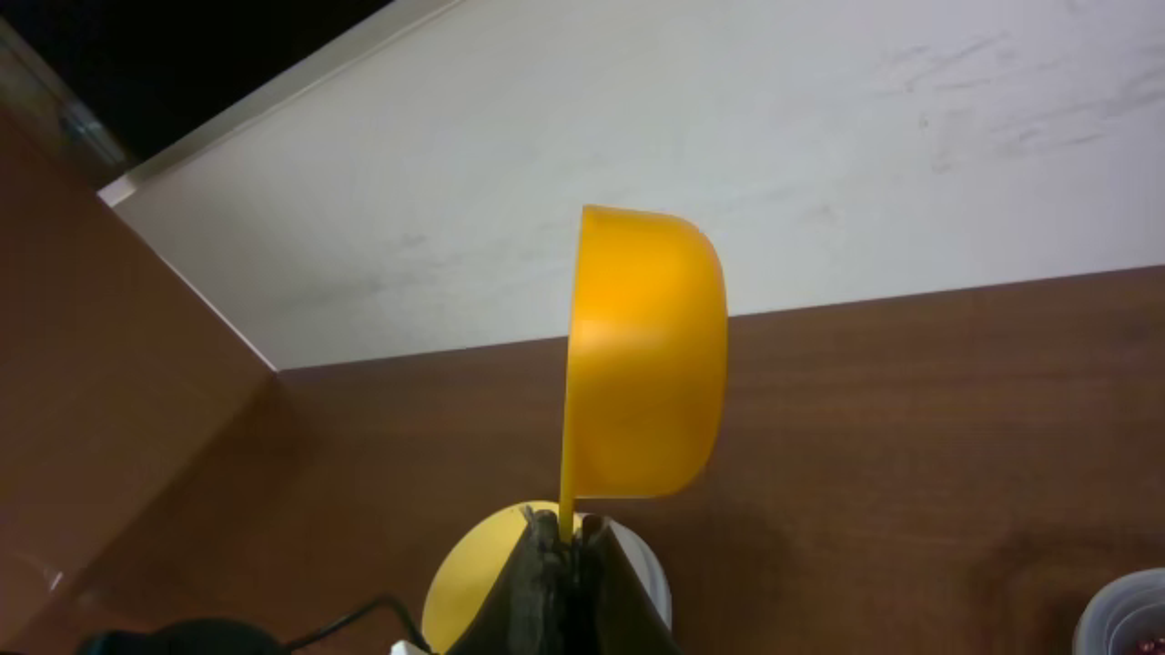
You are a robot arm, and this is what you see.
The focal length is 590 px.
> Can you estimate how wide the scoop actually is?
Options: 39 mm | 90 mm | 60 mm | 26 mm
26 mm
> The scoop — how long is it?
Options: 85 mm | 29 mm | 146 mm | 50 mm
50 mm
